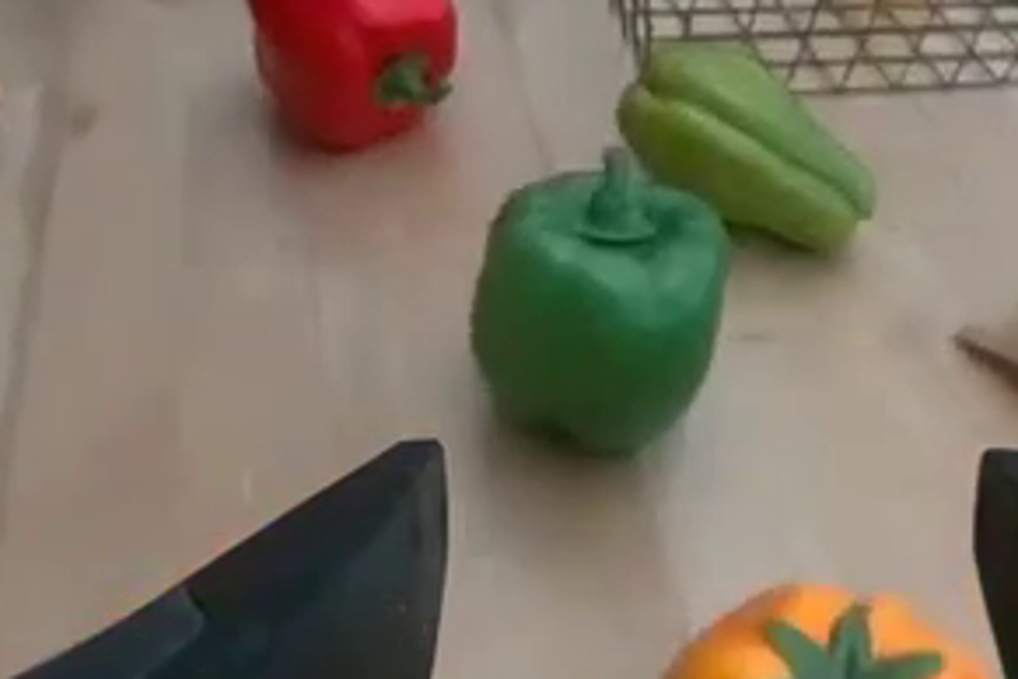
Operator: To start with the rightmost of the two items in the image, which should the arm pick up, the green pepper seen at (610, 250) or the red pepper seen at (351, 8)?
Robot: the green pepper
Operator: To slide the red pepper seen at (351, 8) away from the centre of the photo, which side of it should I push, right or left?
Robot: right
